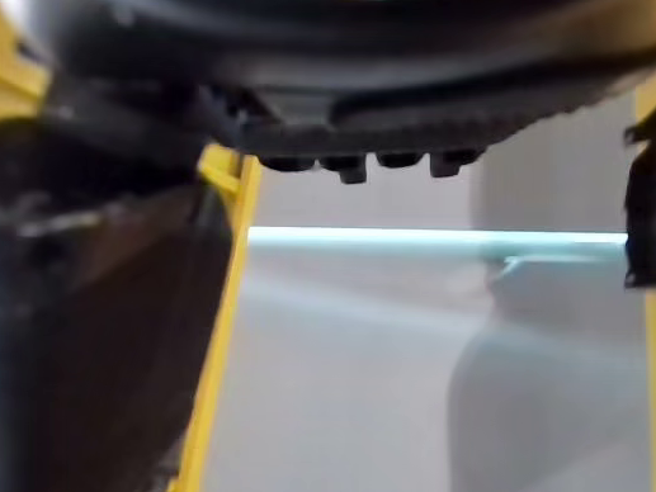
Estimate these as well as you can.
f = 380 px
- lens-to-point at column 190, row 214 distance: 6.3 cm.
- depth reading for the point at column 183, row 197: 6.1 cm.
- the point at column 277, row 60 z distance from camera: 5.1 cm.
